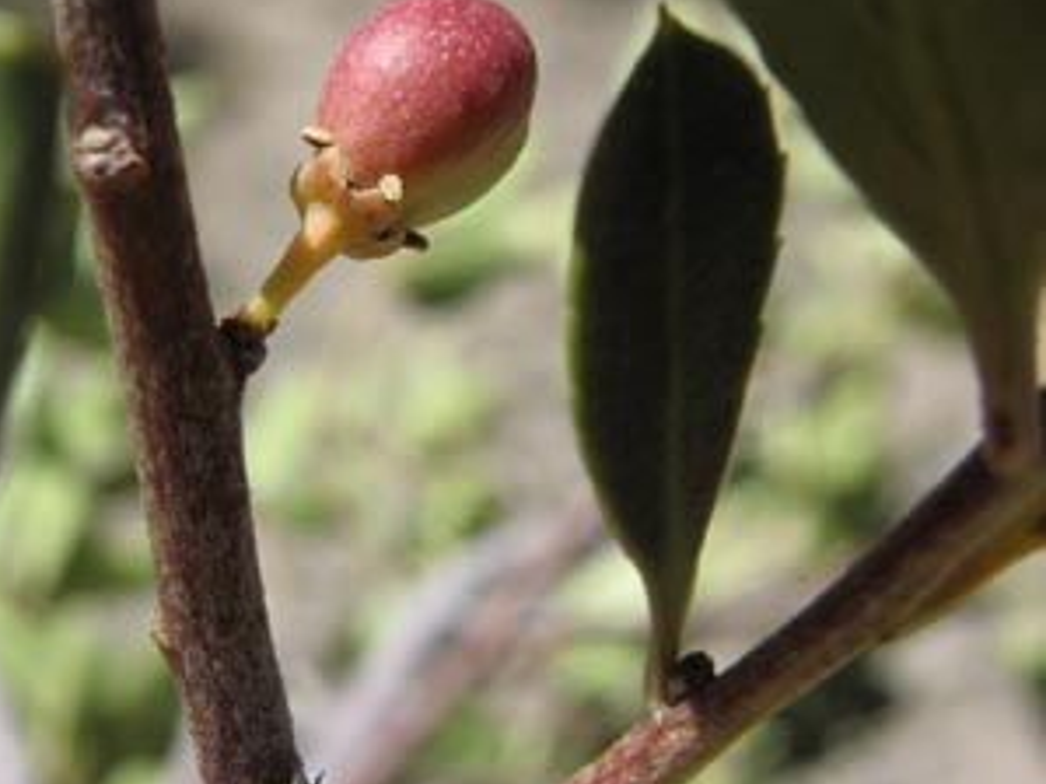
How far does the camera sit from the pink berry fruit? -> 8.6 centimetres.
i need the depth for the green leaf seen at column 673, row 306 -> 8.8 centimetres.
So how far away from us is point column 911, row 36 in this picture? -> 7.4 centimetres.
